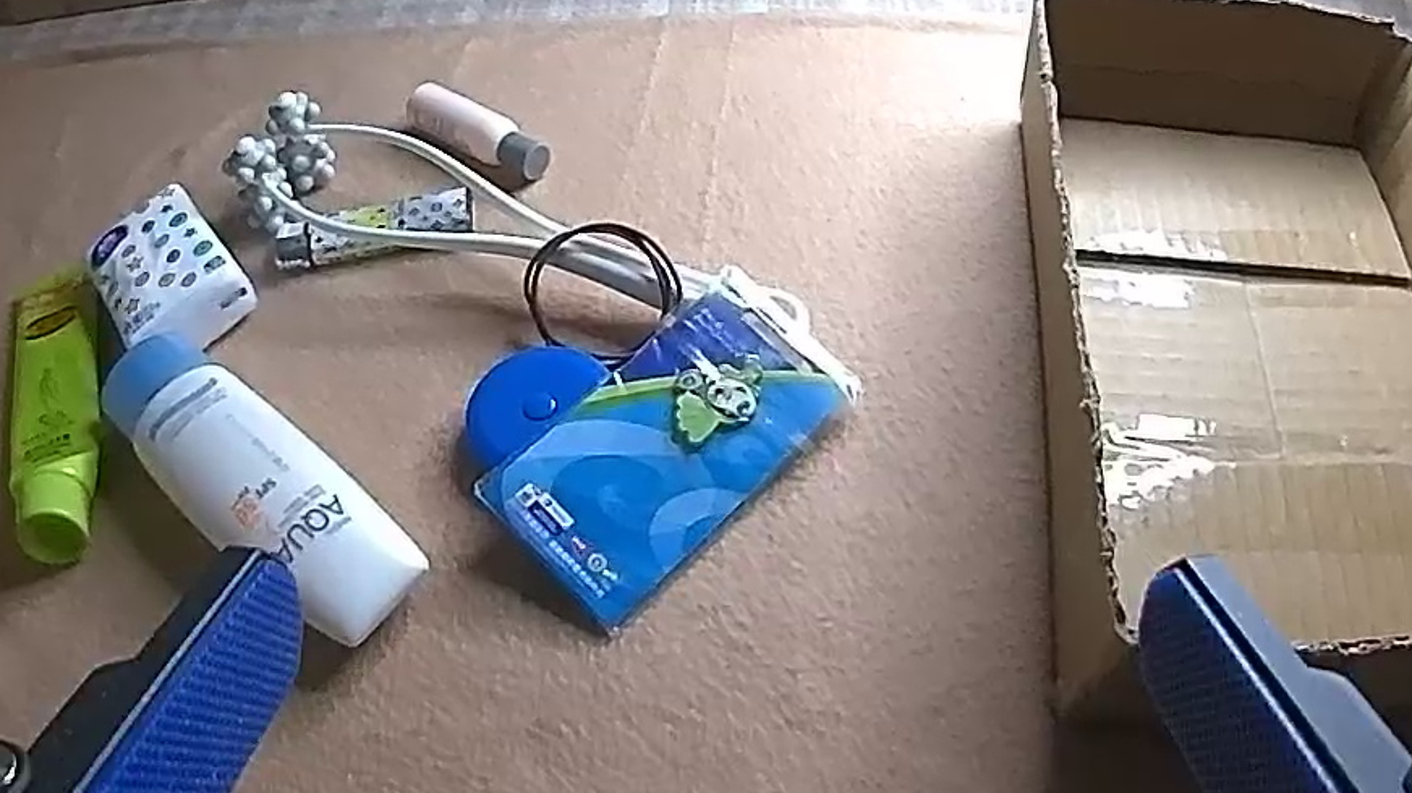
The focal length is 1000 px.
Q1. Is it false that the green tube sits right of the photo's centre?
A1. Yes

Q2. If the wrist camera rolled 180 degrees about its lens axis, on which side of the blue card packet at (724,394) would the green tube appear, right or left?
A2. Right

